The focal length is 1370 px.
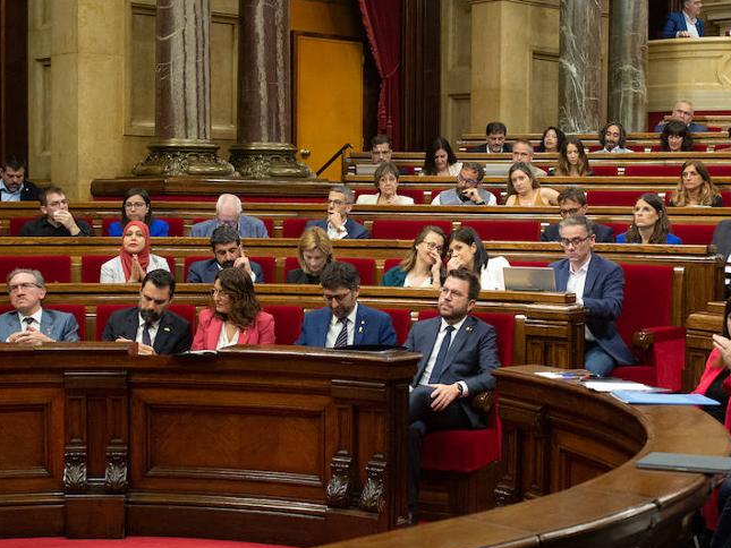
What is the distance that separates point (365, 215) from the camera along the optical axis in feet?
26.6

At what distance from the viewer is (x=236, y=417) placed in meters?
4.71

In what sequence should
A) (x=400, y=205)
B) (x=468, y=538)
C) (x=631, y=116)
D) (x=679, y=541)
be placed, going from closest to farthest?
(x=468, y=538), (x=679, y=541), (x=400, y=205), (x=631, y=116)

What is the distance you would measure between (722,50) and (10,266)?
843 centimetres

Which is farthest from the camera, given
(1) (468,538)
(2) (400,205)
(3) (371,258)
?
(2) (400,205)

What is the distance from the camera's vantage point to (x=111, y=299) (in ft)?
18.9

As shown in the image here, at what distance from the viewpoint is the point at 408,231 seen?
7.78 m

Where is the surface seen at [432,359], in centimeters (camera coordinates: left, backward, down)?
(-25, -502, 31)

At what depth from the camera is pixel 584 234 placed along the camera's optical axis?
576cm

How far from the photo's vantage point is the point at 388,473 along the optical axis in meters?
4.47

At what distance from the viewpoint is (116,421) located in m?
4.76

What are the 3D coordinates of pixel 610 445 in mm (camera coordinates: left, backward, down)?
(-625, -3480, 439)

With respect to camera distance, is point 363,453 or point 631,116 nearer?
point 363,453

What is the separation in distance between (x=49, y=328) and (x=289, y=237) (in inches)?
134

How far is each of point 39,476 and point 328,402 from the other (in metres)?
1.03

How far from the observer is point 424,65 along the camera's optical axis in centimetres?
1347

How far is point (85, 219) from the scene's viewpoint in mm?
8451

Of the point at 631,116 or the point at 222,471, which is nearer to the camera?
the point at 222,471

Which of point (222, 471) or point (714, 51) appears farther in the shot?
point (714, 51)

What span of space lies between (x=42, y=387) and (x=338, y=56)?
9155 millimetres

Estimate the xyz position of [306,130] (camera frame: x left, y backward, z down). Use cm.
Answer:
(56, -1319, -138)

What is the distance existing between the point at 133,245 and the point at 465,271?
2.22 metres

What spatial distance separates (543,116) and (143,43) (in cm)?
466
